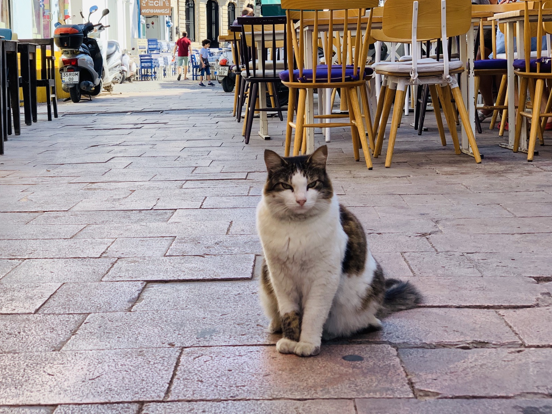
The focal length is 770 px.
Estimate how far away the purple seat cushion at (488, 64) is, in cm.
616.4
